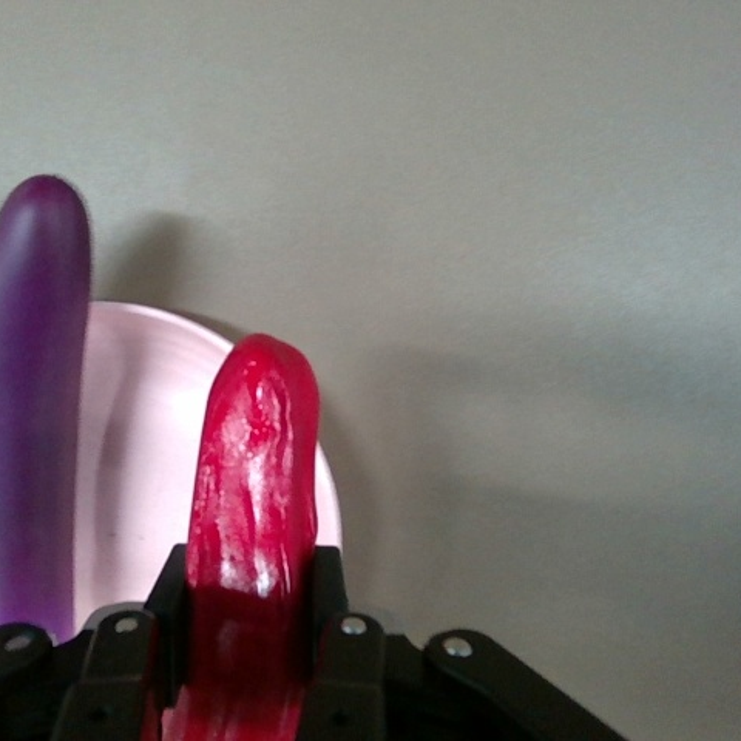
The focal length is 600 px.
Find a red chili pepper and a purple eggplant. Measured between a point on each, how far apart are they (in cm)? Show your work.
Red chili pepper: pixel (252, 463), depth ≈ 13.7 cm
Purple eggplant: pixel (25, 402), depth ≈ 21.4 cm
Offset in the image plane ≈ 8.7 cm
Depth offset = 21.4 − 13.7 = 7.7 cm
Total distance = √(offset in the image plane² + depth offset²) = √(8.7² + 7.7²) = 11.6 cm
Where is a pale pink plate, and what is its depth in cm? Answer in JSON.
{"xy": [133, 446], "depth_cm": 27.3}
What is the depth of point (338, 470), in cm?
26.9
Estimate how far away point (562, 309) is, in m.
0.245
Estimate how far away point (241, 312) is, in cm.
26.1
